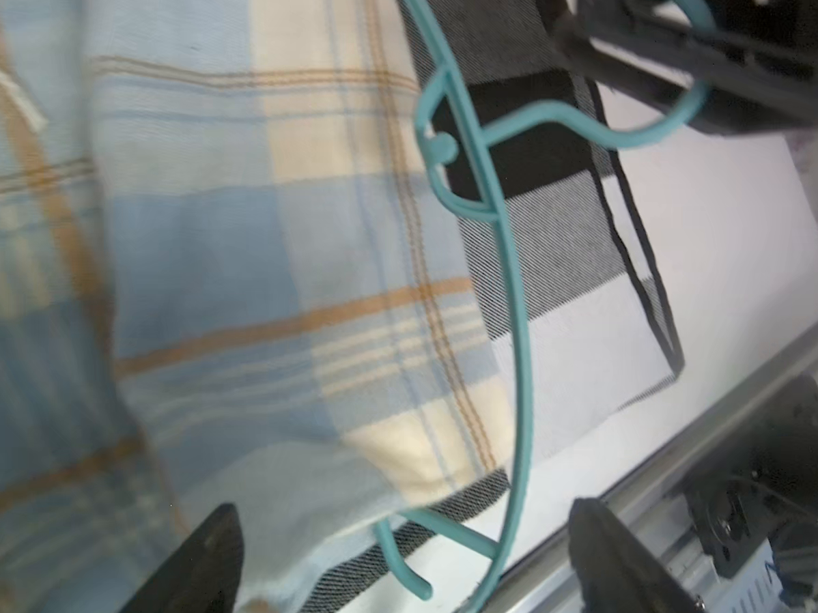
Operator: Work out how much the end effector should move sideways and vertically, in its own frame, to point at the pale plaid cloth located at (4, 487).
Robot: left by 137 mm, down by 45 mm
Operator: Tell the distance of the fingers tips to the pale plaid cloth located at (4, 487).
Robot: 151 mm
